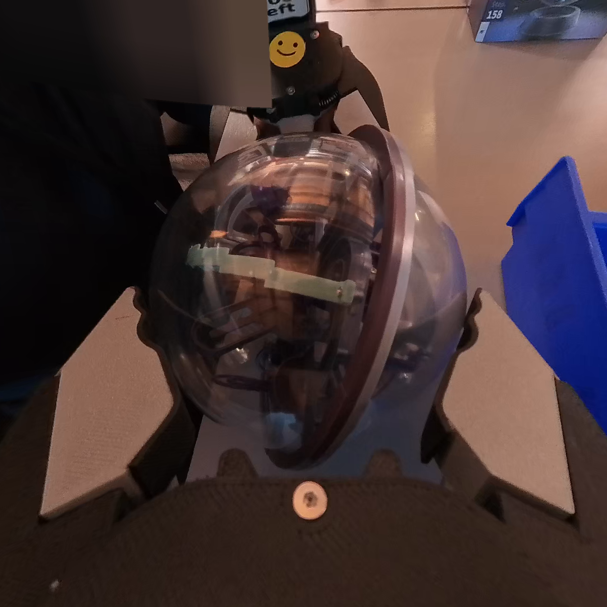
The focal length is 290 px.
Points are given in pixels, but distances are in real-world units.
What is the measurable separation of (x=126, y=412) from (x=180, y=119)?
1.576 ft

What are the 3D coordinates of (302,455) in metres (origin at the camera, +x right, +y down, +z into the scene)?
(0.000, 0.053, 0.100)

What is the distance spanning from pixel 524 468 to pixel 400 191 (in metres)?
0.08

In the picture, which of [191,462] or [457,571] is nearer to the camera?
[457,571]

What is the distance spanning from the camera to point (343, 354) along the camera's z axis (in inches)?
3.56

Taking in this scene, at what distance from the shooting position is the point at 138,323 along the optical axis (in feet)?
0.32

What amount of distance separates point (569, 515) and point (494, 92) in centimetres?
47.8

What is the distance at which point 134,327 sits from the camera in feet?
0.32

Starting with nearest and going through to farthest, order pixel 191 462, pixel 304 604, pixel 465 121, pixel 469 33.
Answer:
pixel 304 604 < pixel 191 462 < pixel 465 121 < pixel 469 33

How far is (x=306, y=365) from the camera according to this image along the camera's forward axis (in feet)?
0.32

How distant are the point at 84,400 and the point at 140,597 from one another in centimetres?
4.8

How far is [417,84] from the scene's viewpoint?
1.252 feet

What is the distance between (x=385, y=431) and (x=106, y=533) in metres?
0.18

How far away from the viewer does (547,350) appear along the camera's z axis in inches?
6.74

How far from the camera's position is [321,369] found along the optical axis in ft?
0.31

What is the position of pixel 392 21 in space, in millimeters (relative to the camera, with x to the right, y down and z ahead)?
(144, -452, 461)

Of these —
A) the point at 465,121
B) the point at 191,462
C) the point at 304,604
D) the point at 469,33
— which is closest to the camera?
the point at 304,604

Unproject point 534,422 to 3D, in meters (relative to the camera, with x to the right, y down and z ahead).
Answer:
(0.054, 0.028, 0.066)

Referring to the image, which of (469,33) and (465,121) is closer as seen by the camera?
(465,121)

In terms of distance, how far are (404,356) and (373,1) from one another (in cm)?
68.0

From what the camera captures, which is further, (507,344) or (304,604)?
(507,344)

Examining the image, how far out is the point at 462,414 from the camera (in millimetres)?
68

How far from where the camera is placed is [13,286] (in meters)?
0.22
